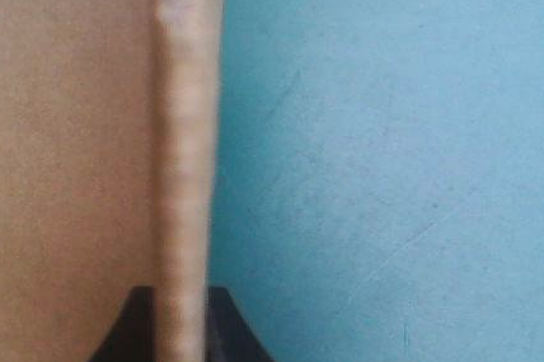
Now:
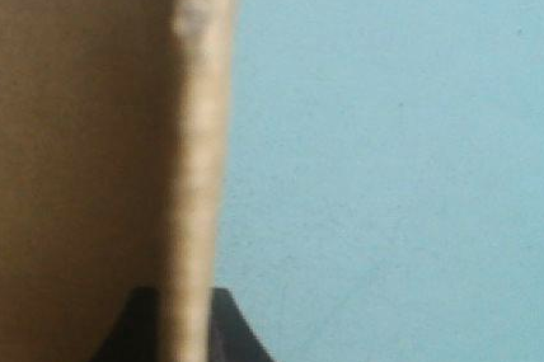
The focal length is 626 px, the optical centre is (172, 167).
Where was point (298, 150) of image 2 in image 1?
[533, 147]
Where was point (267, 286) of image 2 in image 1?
[490, 319]
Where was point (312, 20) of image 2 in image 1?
out of view
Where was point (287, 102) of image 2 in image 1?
[519, 86]
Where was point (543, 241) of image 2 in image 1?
out of view
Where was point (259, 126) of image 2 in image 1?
[479, 117]
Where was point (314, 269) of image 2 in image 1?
out of view
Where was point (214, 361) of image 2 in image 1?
on the gripper
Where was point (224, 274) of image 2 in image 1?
[430, 300]
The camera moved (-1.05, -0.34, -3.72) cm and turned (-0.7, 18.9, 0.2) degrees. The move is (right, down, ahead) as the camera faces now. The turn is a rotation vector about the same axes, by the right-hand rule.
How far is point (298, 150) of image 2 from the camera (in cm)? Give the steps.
Same point in image 1: (533, 147)
Lens distortion: small
Without the rotation = (533, 147) rotated by (0.7, -18.9, -0.2) degrees = (295, 141)
Parallax in y = 141 - 150 = -9 px, too small to triangulate
Depth: about 33.8 cm
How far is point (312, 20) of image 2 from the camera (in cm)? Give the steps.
Same point in image 1: out of view, so can't triangulate
Depth: about 34.8 cm
